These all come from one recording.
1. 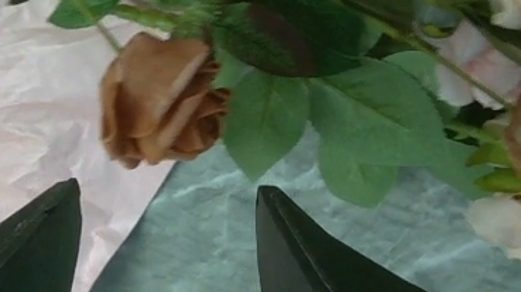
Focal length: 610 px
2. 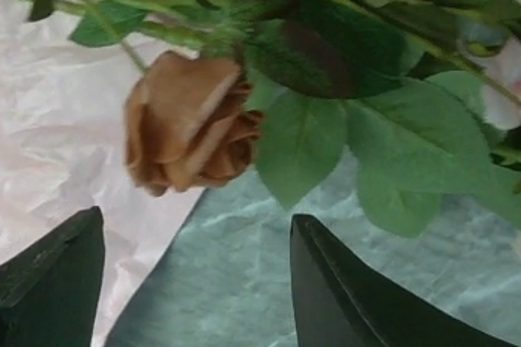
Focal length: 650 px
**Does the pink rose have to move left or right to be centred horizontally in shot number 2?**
left

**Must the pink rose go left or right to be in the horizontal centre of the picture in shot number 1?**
left

